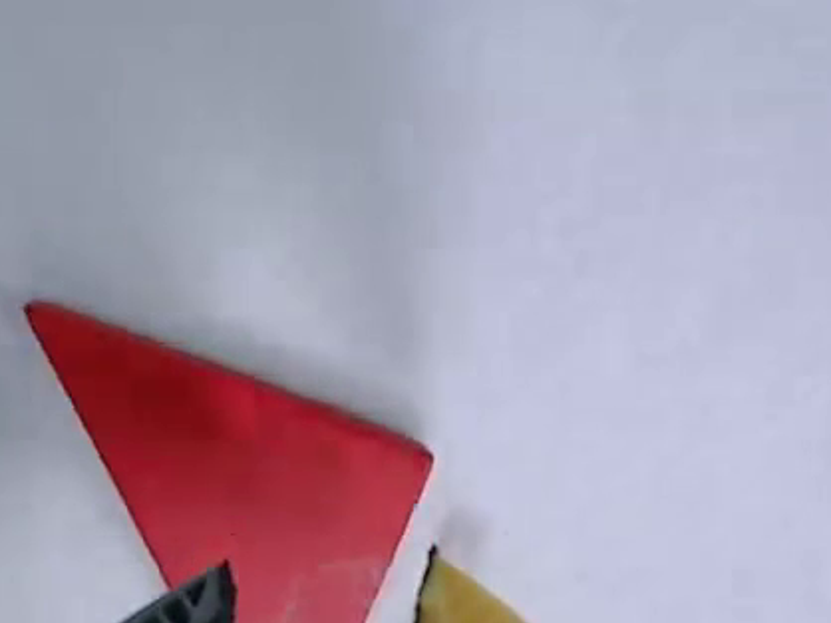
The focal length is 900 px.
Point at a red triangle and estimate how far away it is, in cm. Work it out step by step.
Pixel: (239, 470)
Endpoints: (151, 553), (386, 431)
Apparent span = √((386 - 151)² + (553 - 431)²) = 265 px
True span ≈ 4.7 cm
Depth = focal length · true span / apparent span = 900 · 4.7 / 265 = 16.0 cm
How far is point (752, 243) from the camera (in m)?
0.151
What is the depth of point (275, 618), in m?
0.164
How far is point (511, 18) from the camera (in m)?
0.139
